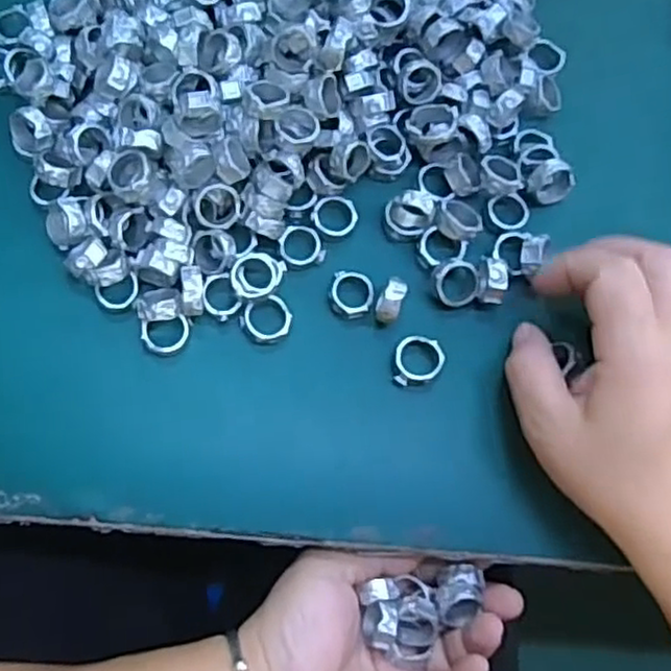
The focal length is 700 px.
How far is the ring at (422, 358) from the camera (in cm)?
33.0
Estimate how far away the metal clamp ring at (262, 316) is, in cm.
33.0
